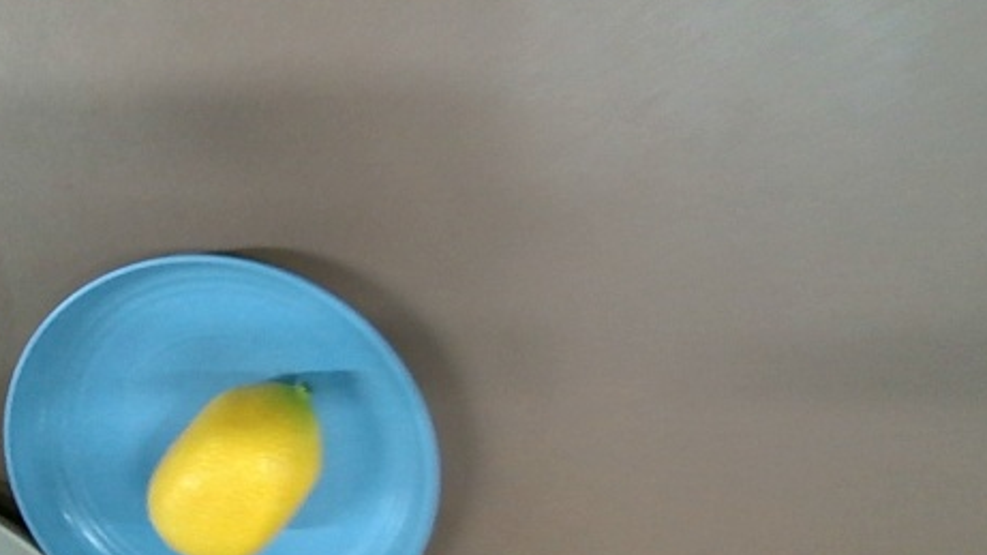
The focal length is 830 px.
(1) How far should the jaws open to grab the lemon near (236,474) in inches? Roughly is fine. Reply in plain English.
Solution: For the lemon near (236,474), the width is 2 inches.
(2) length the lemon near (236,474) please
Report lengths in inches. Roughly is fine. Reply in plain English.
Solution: The overall length of the lemon near (236,474) works out to 3 inches.
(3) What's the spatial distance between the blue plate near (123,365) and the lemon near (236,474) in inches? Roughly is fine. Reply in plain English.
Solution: The distance from the blue plate near (123,365) to the lemon near (236,474) is 4 inches.
